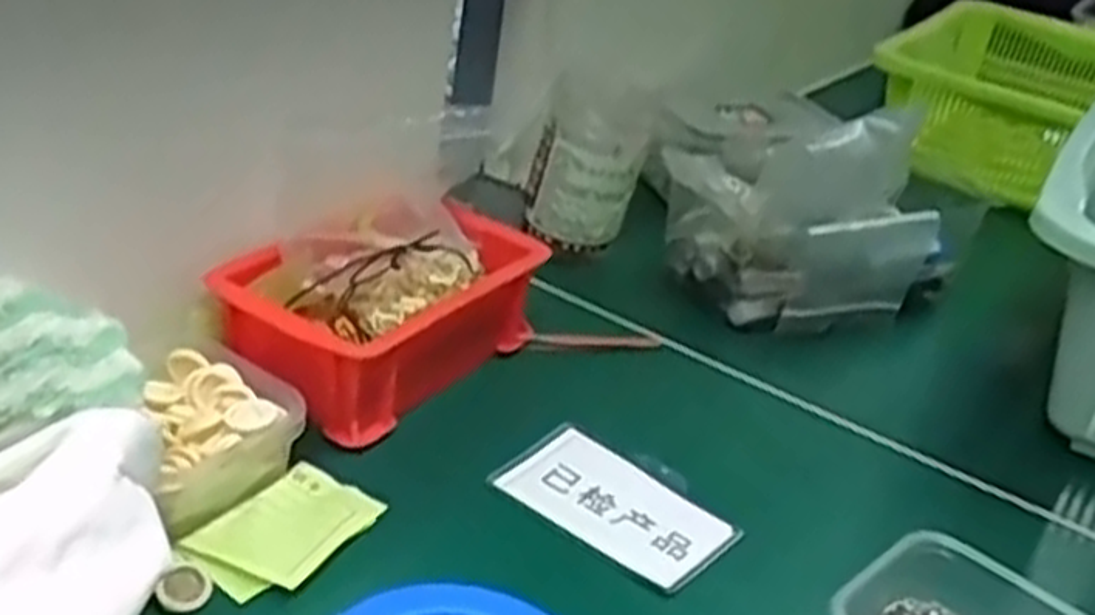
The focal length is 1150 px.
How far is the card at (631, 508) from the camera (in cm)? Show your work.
Endpoints: (524, 451), (708, 566)
Real size ≈ 9.2 cm
Size in pixels = √((708 − 524)² + (566 − 451)²) = 217 px
Distance = focal length × real size / size in pixels = 1150 × 9.2 / 217 = 48.8 cm
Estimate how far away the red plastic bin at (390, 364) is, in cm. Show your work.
Endpoints: (230, 349), (547, 245)
Real size ≈ 16.0 cm
Size in pixels = √((547 − 230)² + (349 − 245)²) = 334 px
Distance = focal length × real size / size in pixels = 1150 × 16.0 / 334 = 55.1 cm
